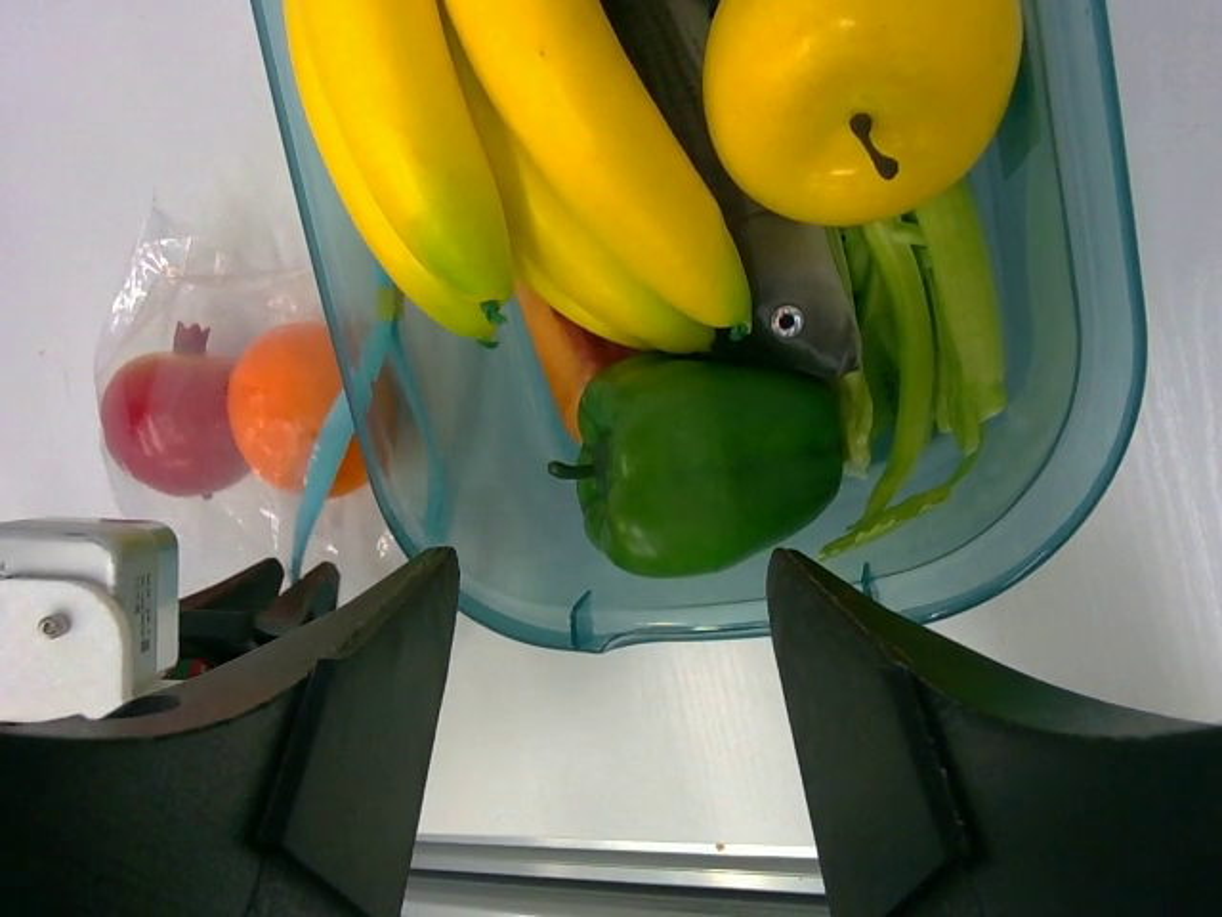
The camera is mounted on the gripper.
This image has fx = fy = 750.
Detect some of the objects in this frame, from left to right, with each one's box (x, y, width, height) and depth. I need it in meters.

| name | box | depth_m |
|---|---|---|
| clear plastic bag | [95, 206, 308, 379] | 0.431 |
| red pomegranate | [99, 323, 149, 174] | 0.349 |
| orange fruit | [227, 321, 142, 176] | 0.331 |
| blue plastic bin | [252, 0, 894, 651] | 0.307 |
| yellow banana | [284, 0, 230, 304] | 0.185 |
| yellow banana | [286, 0, 210, 342] | 0.235 |
| yellow banana | [445, 0, 305, 327] | 0.184 |
| yellow banana | [453, 42, 261, 311] | 0.227 |
| orange carrot | [516, 283, 120, 158] | 0.303 |
| green bell pepper | [548, 353, 296, 224] | 0.231 |
| yellow apple | [703, 0, 320, 225] | 0.185 |

